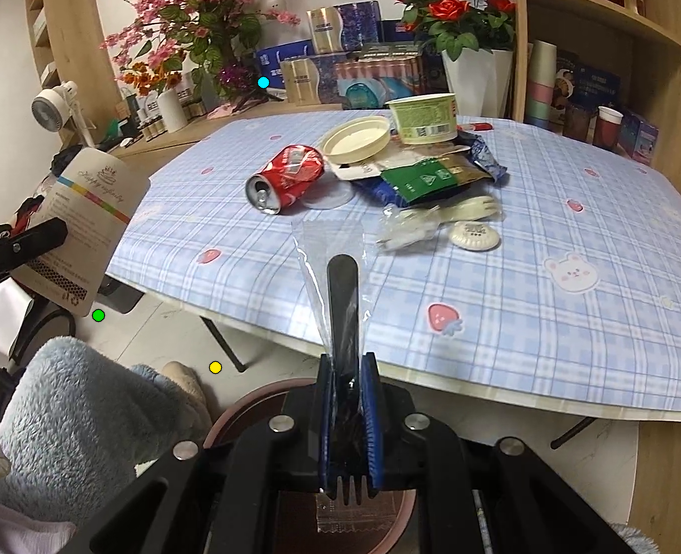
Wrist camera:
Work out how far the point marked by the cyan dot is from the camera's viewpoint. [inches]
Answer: roughly 40 in
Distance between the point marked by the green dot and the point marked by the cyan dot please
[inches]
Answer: roughly 47 in
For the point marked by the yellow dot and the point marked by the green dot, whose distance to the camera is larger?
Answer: the point marked by the green dot
